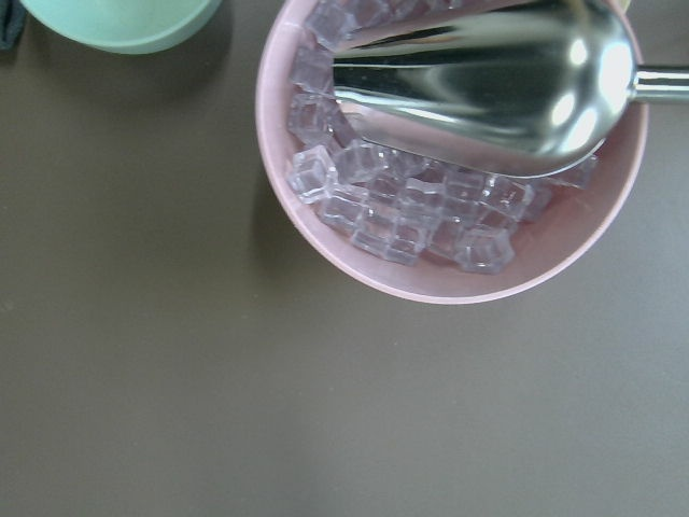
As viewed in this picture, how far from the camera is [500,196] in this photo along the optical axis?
29.5 cm

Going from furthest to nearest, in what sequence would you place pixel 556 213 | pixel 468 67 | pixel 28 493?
pixel 28 493
pixel 556 213
pixel 468 67

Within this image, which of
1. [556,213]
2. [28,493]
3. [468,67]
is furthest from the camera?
[28,493]

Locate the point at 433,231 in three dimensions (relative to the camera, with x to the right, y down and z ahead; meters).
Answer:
(0.052, -0.016, 0.299)

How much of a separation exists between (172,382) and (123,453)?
5.9 cm

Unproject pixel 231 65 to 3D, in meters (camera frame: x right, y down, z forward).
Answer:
(-0.078, -0.132, 0.342)

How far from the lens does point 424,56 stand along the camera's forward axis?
0.233 meters

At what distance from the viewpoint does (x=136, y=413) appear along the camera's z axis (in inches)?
13.39

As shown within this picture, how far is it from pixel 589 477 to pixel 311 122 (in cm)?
31.0

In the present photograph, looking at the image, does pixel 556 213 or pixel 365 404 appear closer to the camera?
pixel 556 213

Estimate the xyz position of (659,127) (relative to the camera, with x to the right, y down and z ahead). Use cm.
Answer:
(22.3, -9.2, 35.3)

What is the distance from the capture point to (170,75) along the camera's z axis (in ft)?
1.116

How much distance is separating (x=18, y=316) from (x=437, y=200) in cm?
29.0

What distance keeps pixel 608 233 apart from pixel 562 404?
0.412 ft

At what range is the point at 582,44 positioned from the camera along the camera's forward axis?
0.720ft

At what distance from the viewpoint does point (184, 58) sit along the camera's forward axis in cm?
34.0

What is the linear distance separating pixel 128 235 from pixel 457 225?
21.9 cm

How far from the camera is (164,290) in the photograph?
1.116 ft

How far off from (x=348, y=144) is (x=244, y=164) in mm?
89

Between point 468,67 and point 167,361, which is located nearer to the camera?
point 468,67

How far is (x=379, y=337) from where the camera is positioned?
1.137ft

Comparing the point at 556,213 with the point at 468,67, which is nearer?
the point at 468,67

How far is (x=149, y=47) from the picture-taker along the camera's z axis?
294 mm
